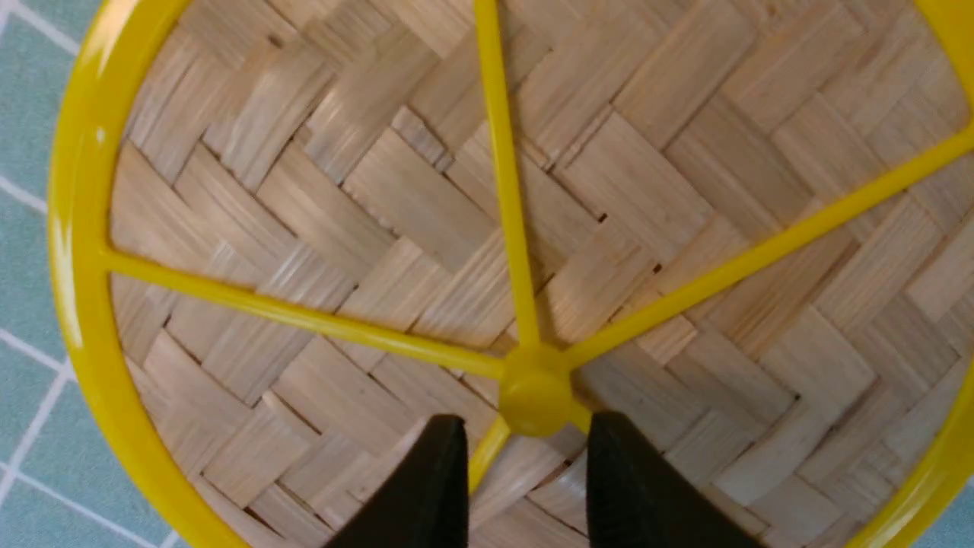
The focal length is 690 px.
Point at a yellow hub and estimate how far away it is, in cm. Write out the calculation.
Location: (536, 385)
Opposite edges: (535, 345), (535, 436)
Span in pixels = 436 - 345 = 91 px
True span ≈ 1.7 cm
Distance from the camera = focal length × true span / span in pixels = 690 × 1.7 / 91 = 12.9 cm
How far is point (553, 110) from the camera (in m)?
0.120
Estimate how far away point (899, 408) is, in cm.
14.2
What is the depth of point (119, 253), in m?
0.143
